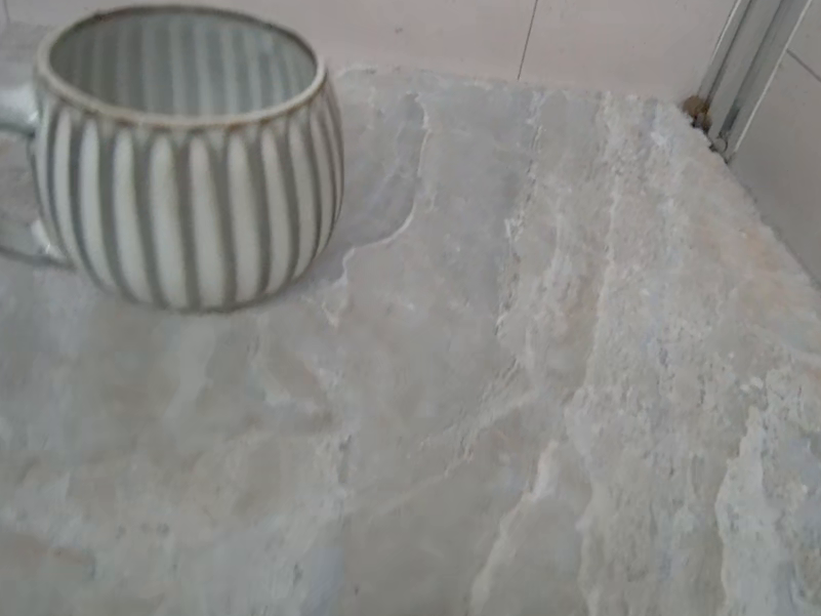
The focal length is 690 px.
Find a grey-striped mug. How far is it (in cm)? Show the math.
Position in the image: (183, 68)
Edges: (124, 8), (124, 297)
Size in the image = 297 - 8 = 289 px
Real size: about 9.8 cm
Distance from the camera = focal length * real size / size in the image = 690 * 9.8 / 289 = 23.4 cm
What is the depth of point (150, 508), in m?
0.20
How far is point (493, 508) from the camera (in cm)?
22.2
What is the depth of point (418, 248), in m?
0.31
